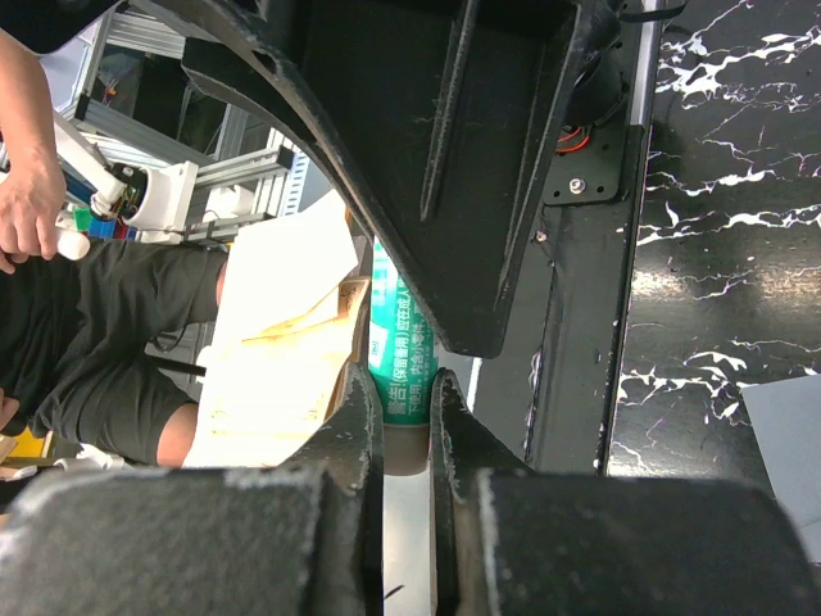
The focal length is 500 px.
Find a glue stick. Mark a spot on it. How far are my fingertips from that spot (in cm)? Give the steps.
Where the fingertips would meet: at (409, 379), depth ≈ 14.9 cm
Glue stick: at (403, 365), depth ≈ 13.0 cm
Ahead = object depth − fingertip depth = 13.0 − 14.9 = -1.9 cm
Right of the fingertips ≈ -0.1 cm
Down from the fingertips ≈ -0.6 cm
Straight-line distance = √(ahead² + right² + down²) = √((-1.9)² + (-0.1)² + (-0.6)²) = 2.0 cm
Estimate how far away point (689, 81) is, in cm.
41.7
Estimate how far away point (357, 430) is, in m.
0.097
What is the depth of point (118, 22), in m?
1.967
